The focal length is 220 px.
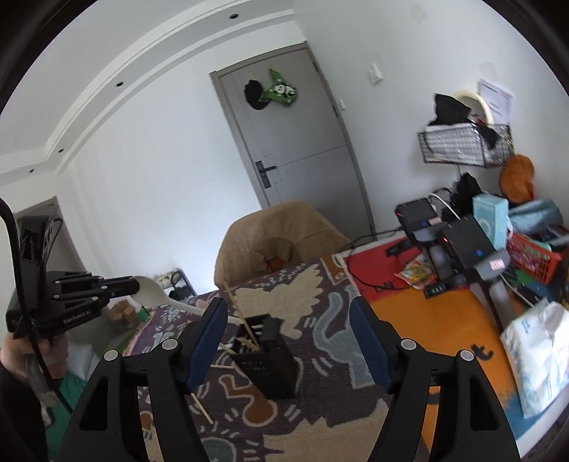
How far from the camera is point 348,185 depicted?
1.769 meters

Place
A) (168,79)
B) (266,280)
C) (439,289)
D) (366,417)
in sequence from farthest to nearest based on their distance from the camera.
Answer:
1. (168,79)
2. (266,280)
3. (439,289)
4. (366,417)

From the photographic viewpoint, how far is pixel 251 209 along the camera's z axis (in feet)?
6.034

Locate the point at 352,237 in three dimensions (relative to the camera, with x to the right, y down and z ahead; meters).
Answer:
(0.592, -0.061, 1.939)

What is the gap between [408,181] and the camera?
37.44 inches

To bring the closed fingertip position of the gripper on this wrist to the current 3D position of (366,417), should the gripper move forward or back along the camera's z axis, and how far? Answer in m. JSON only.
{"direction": "forward", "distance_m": 0.072}

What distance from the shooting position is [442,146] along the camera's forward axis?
41.2 centimetres

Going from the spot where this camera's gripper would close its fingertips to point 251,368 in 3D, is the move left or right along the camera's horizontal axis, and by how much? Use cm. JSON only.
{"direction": "left", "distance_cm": 4.8}

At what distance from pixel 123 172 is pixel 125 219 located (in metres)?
0.499

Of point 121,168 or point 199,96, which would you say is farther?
point 121,168

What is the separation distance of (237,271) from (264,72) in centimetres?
162.1

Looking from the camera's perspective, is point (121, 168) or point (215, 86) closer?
point (215, 86)

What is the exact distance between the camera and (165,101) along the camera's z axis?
144.2 cm

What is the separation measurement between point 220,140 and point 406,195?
4.802 ft

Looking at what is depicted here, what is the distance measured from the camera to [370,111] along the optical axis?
100.1 centimetres

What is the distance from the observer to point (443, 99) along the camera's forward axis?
12.86 inches

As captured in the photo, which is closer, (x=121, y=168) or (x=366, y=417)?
(x=366, y=417)

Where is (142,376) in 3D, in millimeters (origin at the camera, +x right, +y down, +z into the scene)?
(-50, 45, 53)

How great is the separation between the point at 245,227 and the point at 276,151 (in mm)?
1037

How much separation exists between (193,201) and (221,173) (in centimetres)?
35.7

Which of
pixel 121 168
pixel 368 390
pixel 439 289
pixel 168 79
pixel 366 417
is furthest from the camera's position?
pixel 121 168

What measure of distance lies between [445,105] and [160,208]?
216.8 centimetres

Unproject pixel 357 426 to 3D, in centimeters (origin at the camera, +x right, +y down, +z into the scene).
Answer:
(8.7, 22.8, 19.4)

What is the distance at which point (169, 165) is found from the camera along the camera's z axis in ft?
5.480

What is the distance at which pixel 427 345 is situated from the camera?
26.6 centimetres

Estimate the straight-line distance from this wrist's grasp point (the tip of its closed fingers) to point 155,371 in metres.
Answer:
0.089

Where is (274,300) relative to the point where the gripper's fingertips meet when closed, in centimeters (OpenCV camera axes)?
(-3.4, 10.4, 41.2)
